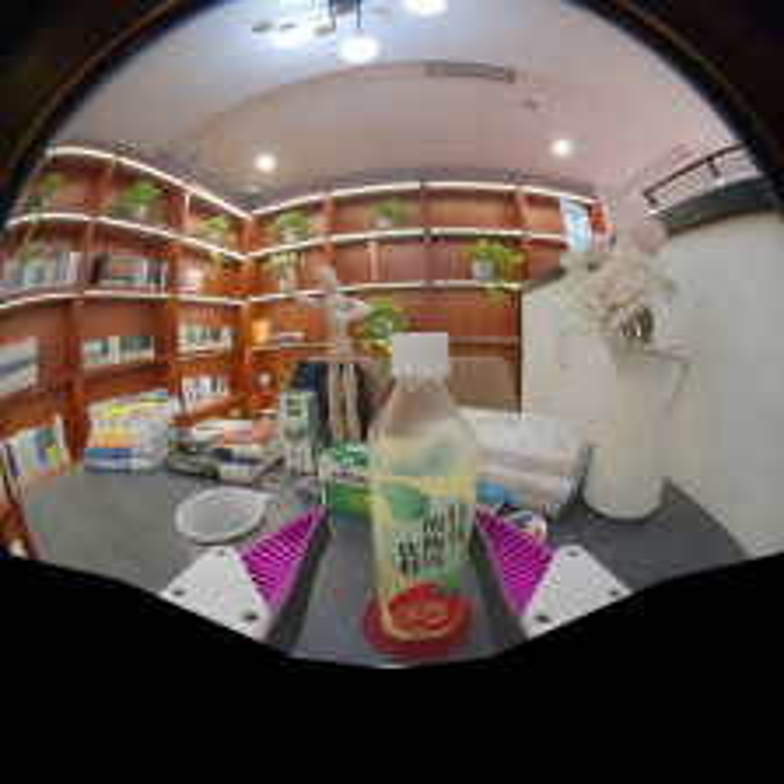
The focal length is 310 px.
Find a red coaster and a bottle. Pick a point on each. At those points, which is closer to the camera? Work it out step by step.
Red coaster: at (372, 617), depth ≈ 19.6 cm
Bottle: at (421, 453), depth ≈ 11.7 cm
Compare the depths: 11.7 < 19.6
Closer: bottle
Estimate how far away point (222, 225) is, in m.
1.947
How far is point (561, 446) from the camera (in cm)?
34.6
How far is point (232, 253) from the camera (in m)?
2.157
